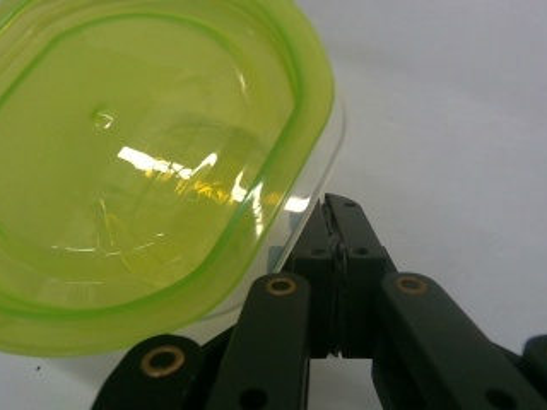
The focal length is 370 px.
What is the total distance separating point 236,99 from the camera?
0.16m

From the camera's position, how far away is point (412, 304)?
6.3cm

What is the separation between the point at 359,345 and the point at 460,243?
0.07m

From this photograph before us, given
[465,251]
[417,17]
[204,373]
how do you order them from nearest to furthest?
[204,373] < [465,251] < [417,17]

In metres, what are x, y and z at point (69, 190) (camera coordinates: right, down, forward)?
(-0.085, -0.006, 0.158)

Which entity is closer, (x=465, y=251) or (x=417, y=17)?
(x=465, y=251)

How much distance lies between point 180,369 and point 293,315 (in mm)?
20

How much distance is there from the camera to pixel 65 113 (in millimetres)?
174

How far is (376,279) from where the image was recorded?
75mm

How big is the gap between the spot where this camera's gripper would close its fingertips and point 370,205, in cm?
3.3

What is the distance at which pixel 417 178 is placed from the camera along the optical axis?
13.6 centimetres

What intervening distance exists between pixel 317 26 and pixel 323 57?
2.0 centimetres

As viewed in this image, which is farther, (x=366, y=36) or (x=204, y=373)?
(x=366, y=36)

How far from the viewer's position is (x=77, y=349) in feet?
0.40

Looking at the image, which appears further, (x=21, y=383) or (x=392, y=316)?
(x=21, y=383)

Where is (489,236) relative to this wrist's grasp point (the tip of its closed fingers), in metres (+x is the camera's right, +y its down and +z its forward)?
(0.061, 0.005, 0.014)

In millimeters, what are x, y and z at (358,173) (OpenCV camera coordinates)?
(32, -12, 140)

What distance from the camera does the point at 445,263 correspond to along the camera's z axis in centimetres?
12.5

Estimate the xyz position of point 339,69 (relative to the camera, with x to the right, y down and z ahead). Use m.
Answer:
(0.028, -0.059, 0.159)

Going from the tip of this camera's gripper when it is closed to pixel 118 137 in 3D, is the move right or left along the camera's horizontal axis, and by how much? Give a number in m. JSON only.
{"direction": "left", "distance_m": 0.081}

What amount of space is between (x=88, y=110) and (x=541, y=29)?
7.86 inches

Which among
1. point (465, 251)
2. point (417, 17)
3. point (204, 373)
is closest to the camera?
point (204, 373)

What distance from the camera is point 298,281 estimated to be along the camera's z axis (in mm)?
72

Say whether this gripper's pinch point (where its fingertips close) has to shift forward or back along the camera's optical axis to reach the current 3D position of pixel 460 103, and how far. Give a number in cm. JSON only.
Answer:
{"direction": "forward", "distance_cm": 3.2}

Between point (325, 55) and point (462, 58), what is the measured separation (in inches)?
2.24

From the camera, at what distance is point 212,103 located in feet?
0.52

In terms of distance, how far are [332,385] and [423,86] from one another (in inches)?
4.69
